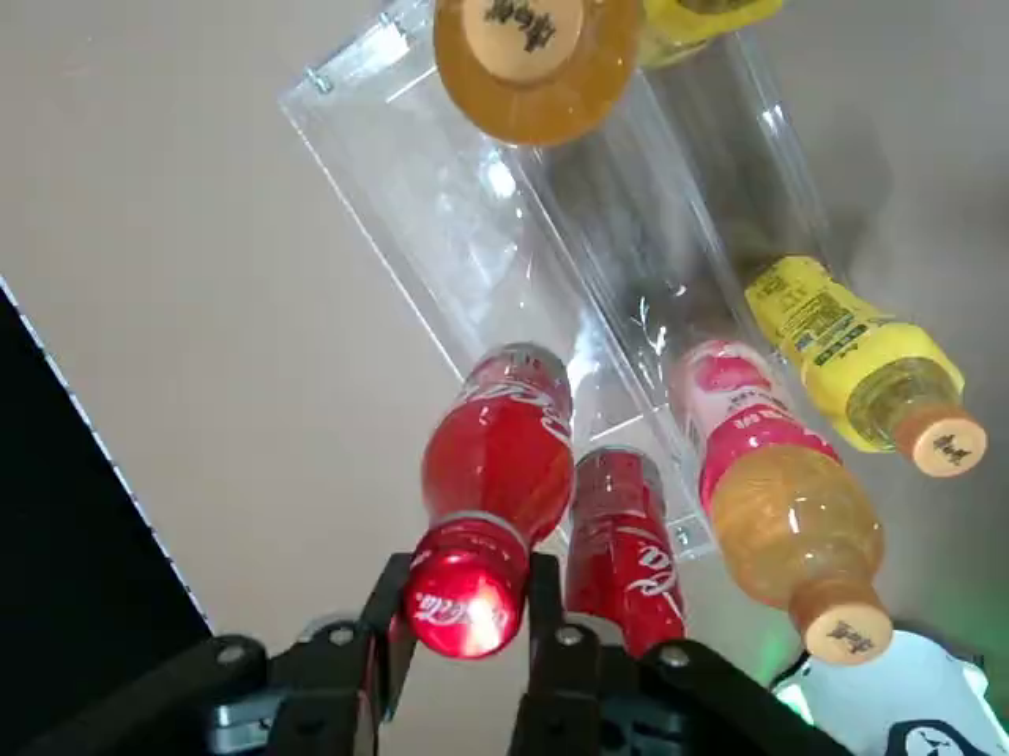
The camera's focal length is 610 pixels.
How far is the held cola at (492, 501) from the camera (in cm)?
17.9
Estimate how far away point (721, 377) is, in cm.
34.9
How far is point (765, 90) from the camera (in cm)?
40.0
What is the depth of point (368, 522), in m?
0.59
